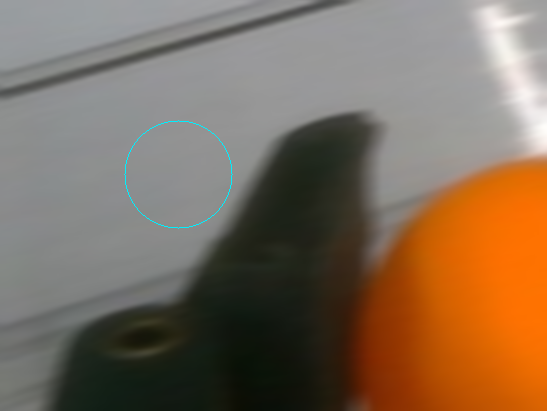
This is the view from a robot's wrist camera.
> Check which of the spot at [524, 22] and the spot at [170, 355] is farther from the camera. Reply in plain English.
When the spot at [524, 22] and the spot at [170, 355] are compared by camera distance, the farther is the spot at [524, 22].
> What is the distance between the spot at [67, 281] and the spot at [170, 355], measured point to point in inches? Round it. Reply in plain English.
The straight-line distance between the spot at [67, 281] and the spot at [170, 355] is 5 inches.
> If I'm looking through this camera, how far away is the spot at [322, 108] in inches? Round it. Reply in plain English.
The depth of the spot at [322, 108] is 8 inches.
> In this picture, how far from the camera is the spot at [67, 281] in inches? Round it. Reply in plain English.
The distance between the lens and the spot at [67, 281] is 8 inches.
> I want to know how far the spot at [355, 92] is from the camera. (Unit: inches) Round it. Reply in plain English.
From where the picture was taken, the spot at [355, 92] is about 8 inches away.
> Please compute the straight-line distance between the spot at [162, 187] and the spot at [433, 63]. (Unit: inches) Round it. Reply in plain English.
The direct distance between the spot at [162, 187] and the spot at [433, 63] works out to 3 inches.
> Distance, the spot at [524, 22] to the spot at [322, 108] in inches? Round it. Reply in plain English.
The direct distance between the spot at [524, 22] and the spot at [322, 108] works out to 2 inches.
